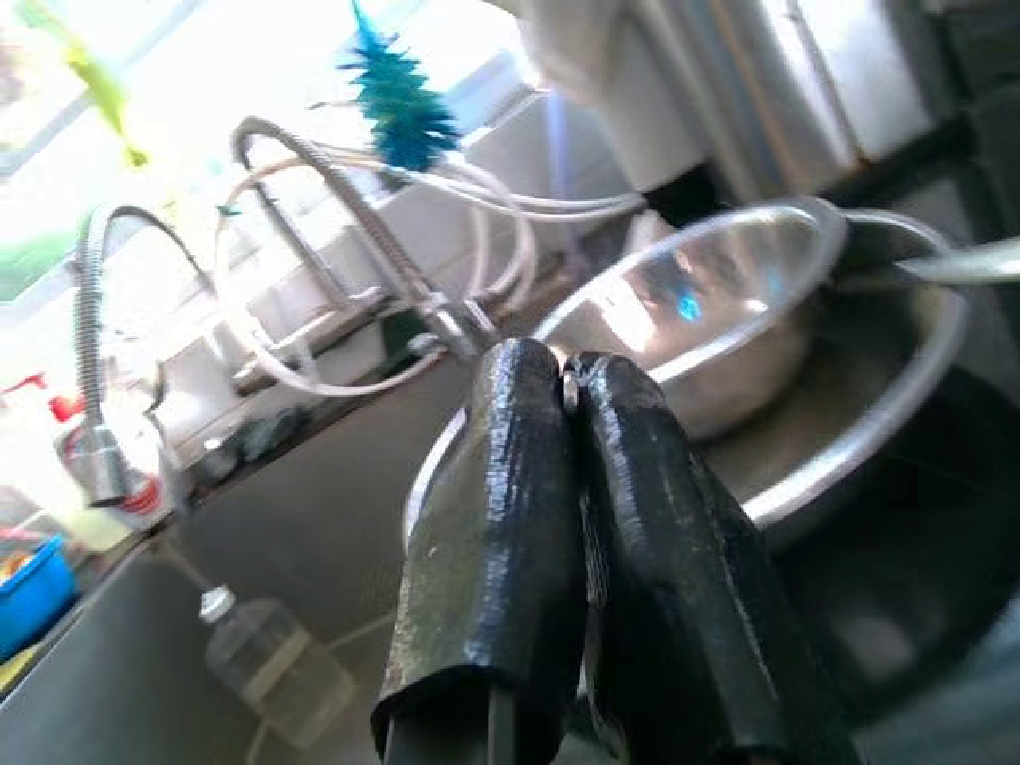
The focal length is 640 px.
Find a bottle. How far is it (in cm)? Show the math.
Pixel: (260, 652)
Edge pixels: (203, 597), (332, 718)
Size in the image = √((332 − 203)² + (718 − 597)²) = 177 px
Physical size ≈ 17.0 cm
Depth = focal length × physical size ÷ size in the image = 640 × 17.0 ÷ 177 = 61.5 cm
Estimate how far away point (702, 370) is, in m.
0.161
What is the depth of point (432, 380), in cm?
57.3
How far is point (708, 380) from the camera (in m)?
0.164
